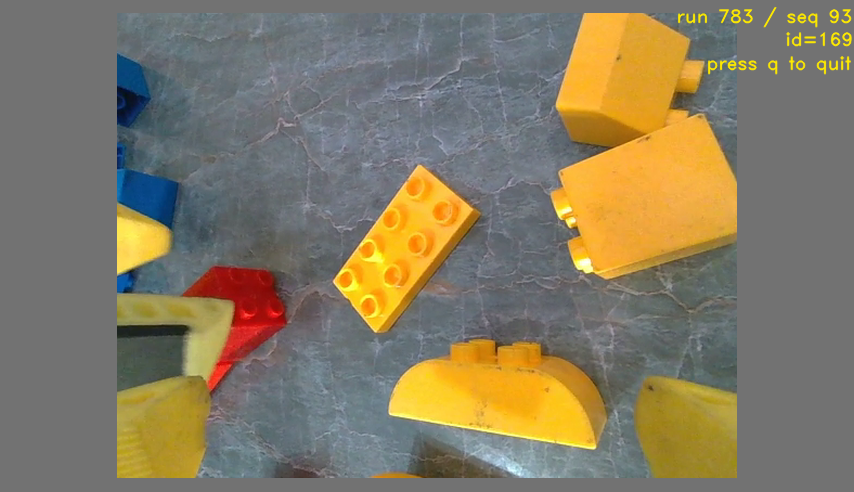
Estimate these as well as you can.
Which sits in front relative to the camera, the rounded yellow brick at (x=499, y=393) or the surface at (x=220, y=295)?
the rounded yellow brick at (x=499, y=393)
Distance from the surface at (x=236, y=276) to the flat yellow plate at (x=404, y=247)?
About 85 mm.
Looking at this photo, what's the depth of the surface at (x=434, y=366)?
134 mm, roughly.
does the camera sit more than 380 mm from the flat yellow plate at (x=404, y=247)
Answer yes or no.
No
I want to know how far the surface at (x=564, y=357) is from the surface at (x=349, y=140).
Straight line: 135 mm.
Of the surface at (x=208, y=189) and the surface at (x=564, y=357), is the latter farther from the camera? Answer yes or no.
No
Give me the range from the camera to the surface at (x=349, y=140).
The surface at (x=349, y=140) sits about 202 mm away.
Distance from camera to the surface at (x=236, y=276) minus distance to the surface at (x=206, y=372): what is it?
Something like 40 mm.
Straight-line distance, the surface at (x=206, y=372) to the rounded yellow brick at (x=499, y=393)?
I'd say 107 mm.
